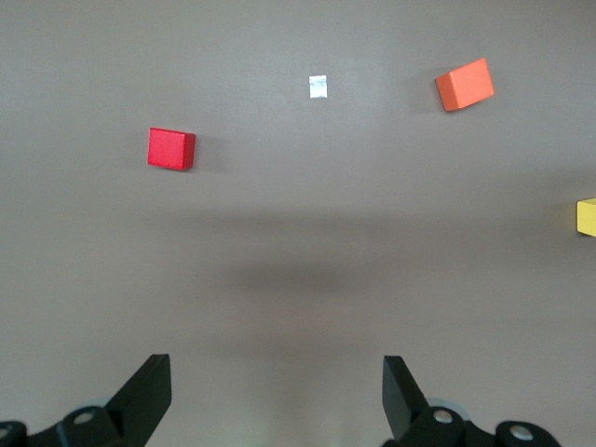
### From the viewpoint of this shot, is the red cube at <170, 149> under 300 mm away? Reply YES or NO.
NO.

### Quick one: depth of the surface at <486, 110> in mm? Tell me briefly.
Roughly 516 mm.

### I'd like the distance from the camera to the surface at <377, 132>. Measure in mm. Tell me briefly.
Its depth is about 522 mm.

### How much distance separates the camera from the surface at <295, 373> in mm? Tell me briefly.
The depth is 619 mm.

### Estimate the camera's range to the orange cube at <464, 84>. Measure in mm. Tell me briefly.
Depth: 467 mm.

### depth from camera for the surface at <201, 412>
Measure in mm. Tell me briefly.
Roughly 637 mm.

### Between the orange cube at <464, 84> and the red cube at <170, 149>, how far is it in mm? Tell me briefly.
Estimated: 398 mm.

